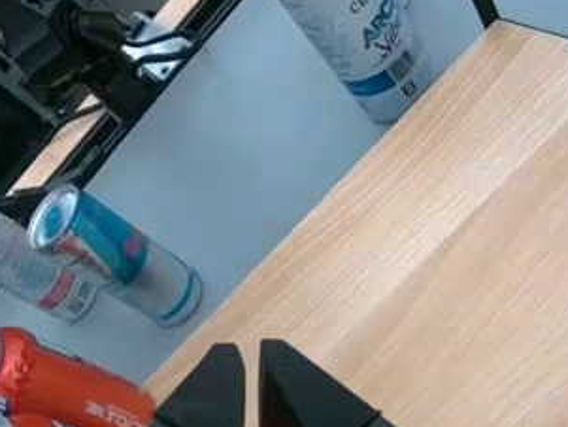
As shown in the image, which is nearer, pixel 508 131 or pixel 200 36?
pixel 508 131

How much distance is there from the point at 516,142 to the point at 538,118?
1.7cm

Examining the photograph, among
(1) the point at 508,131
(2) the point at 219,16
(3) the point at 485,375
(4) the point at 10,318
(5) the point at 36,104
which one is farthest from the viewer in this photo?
(5) the point at 36,104

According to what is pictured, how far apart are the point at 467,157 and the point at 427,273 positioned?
2.78 inches

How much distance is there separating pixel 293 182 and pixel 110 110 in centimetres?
28.1

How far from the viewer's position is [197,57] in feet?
2.16

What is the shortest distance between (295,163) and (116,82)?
25.2 centimetres

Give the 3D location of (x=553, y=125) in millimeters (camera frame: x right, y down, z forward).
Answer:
(134, -43, 341)

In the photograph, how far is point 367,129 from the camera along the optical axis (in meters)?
0.47

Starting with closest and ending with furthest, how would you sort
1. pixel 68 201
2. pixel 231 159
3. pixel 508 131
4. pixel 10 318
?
pixel 508 131, pixel 68 201, pixel 231 159, pixel 10 318

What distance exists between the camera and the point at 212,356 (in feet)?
0.31

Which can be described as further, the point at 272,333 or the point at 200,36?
the point at 200,36

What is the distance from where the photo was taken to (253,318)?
376mm

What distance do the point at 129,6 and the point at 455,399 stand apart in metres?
3.26

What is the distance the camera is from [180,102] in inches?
24.95

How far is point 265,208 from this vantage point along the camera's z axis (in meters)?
0.48

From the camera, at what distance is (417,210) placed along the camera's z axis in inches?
14.03

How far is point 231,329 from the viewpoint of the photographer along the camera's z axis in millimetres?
380

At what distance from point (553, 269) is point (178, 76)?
466mm

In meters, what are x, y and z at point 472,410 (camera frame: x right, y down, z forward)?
(0.083, 0.088, 0.283)

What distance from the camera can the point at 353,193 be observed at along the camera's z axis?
0.39 meters

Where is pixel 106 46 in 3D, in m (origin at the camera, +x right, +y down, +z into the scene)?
(-0.177, -0.166, 0.596)

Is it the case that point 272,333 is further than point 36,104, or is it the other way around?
point 36,104
